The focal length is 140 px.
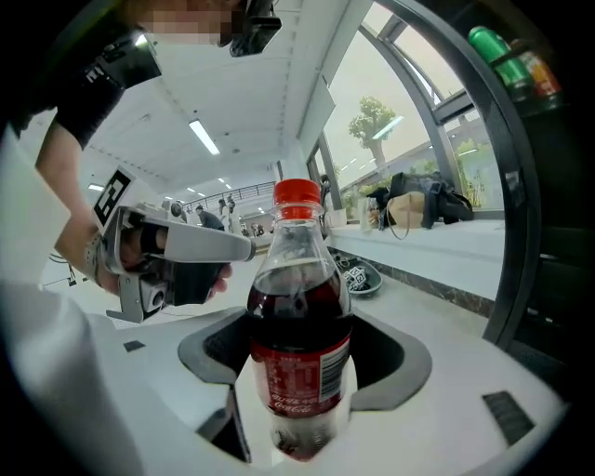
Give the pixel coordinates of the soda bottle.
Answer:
(299, 308)

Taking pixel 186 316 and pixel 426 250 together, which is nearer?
pixel 426 250

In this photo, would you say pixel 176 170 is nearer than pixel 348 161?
No

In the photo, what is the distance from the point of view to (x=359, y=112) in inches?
43.46

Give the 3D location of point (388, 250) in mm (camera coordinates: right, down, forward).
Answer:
(653, 93, 938)

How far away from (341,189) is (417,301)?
5.693 ft

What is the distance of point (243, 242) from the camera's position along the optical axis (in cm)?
12.0

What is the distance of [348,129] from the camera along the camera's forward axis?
137.6 cm

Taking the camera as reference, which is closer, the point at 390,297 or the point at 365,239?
the point at 390,297

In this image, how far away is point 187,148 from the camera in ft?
7.60

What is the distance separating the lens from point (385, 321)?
57.8 cm

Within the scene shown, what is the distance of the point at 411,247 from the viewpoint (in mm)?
722

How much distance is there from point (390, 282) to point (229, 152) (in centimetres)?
413.0

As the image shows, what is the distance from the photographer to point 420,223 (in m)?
0.64

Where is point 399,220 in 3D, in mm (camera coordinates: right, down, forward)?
(619, -107, 766)

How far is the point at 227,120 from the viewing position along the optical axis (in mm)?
2051

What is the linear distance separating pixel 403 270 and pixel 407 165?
0.80m

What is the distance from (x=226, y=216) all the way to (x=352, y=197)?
387.6 cm
